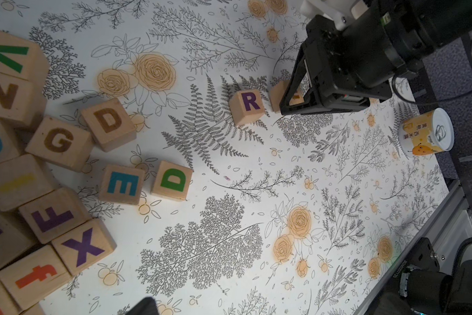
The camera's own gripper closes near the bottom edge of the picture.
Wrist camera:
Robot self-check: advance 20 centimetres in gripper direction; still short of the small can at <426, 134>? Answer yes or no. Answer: yes
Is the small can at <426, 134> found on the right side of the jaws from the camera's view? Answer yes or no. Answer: yes
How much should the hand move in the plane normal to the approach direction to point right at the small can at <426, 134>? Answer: right 28.7 centimetres, down 3.3 centimetres
